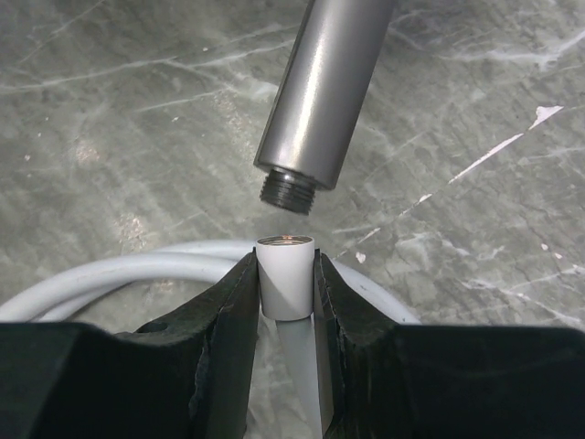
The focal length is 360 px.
Please tell me the depth of the surface at (110,250) as seen from the camera.
A) 210 millimetres
B) 354 millimetres
A) 210 millimetres
Find the distance between the surface at (469,55) and the camera.
A) 65 millimetres
B) 243 millimetres
C) 126 millimetres
B) 243 millimetres
What is the depth value of the surface at (237,89)?
A) 464 millimetres
B) 944 millimetres
C) 112 millimetres
D) 228 millimetres
D) 228 millimetres
